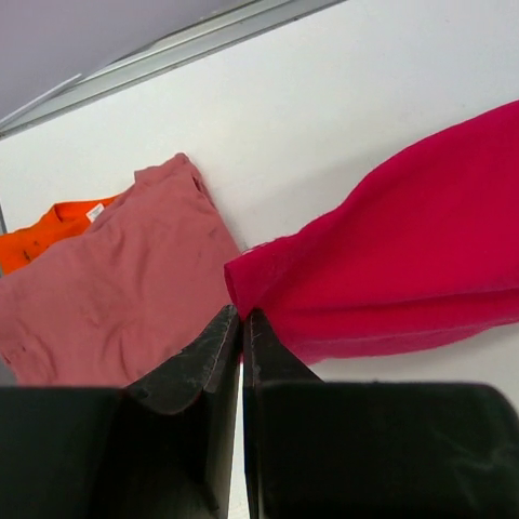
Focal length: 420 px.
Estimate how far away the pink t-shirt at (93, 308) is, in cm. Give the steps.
Actual size ≈ 28.2 cm
Endpoints: (12, 368), (220, 216)
Apparent size = sqrt((220 - 12)^2 + (368 - 216)^2) = 258 px
Depth = focal length * actual size / apparent size = 420 * 28.2 / 258 = 45.9 cm
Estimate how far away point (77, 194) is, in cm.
56.9
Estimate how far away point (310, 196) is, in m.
0.534
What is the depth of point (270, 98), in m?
0.572
